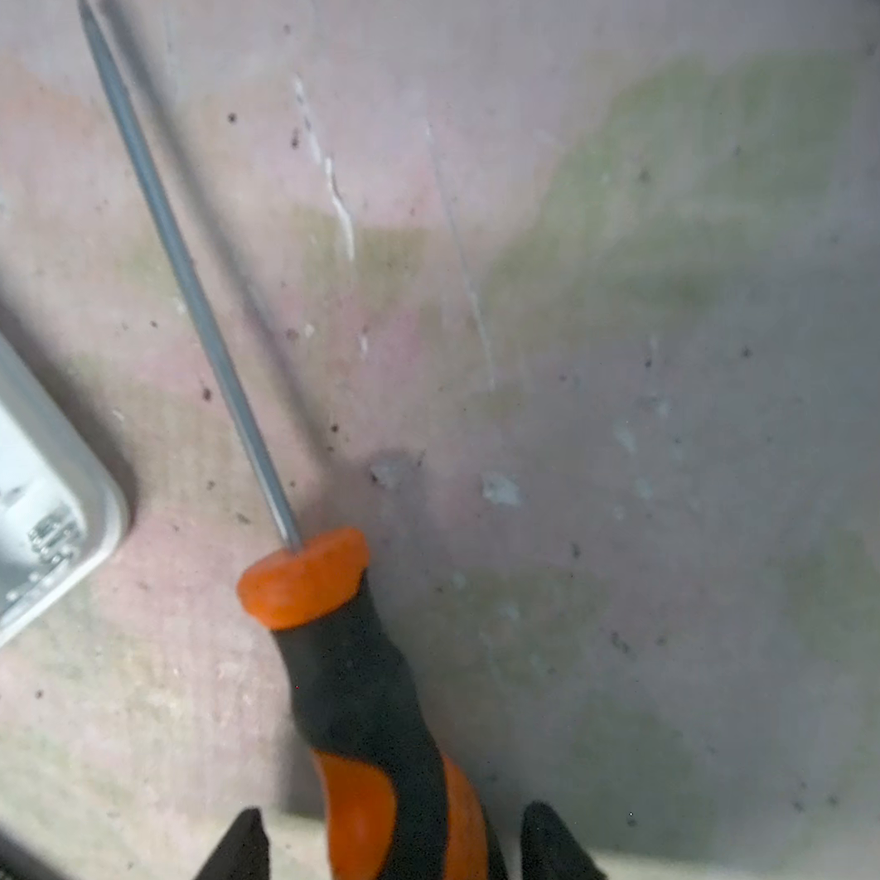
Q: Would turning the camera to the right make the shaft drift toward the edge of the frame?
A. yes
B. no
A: A
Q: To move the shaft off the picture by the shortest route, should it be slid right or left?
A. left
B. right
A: A
